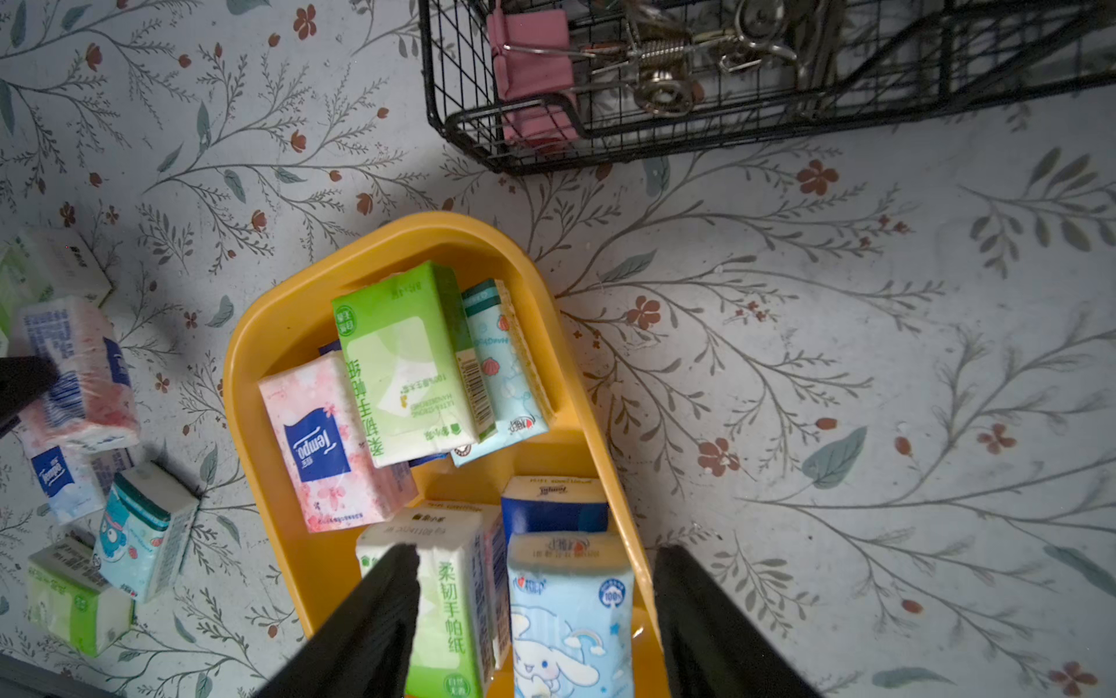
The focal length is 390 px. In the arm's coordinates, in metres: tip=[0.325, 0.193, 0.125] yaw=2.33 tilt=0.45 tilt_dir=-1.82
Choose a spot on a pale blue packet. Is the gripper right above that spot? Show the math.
Pale blue packet: at (513, 384)
Going straight down, the gripper lands at: (599, 422)
Gap right in the picture ~ -0.038 m
Gap up in the picture ~ 0.024 m
Picture right, in the arm's axes = (cos(yaw), sin(yaw)) = (cos(2.33), sin(2.33)) = (-0.688, 0.725)
Picture up, in the arm's axes = (-sin(yaw), cos(yaw)) = (-0.725, -0.688)
Move = gap right * picture right + gap up * picture up = -0.038 * (-0.688, 0.725) + 0.024 * (-0.725, -0.688) = (0.009, -0.044) m
Goal = tip + move = (0.325, 0.193) + (0.009, -0.044) = (0.334, 0.149) m
Length of the move = sqrt(0.009**2 + (-0.044)**2) = 0.045 m
Lined up (within 0.02 m)? 0.045 >= 0.02, so no
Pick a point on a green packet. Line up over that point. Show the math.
Green packet: at (408, 350)
Going straight down, the gripper lands at: (599, 422)
Gap right in the picture ~ -0.073 m
Gap up in the picture ~ 0.041 m
Picture right, in the arm's axes = (cos(yaw), sin(yaw)) = (cos(2.33), sin(2.33)) = (-0.688, 0.725)
Picture up, in the arm's axes = (-sin(yaw), cos(yaw)) = (-0.725, -0.688)
Move = gap right * picture right + gap up * picture up = -0.073 * (-0.688, 0.725) + 0.041 * (-0.725, -0.688) = (0.020, -0.081) m
Goal = tip + move = (0.325, 0.193) + (0.020, -0.081) = (0.345, 0.112) m
Length of the move = sqrt(0.020**2 + (-0.081)**2) = 0.083 m
Lined up before moving (within 0.02 m)? 0.083 >= 0.02, so no
